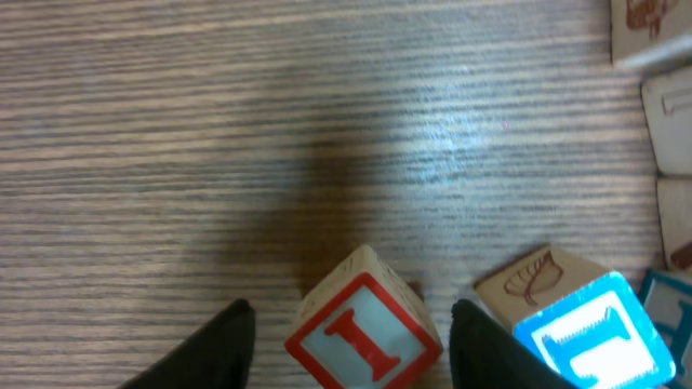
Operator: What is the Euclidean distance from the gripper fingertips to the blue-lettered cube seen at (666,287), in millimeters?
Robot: 95
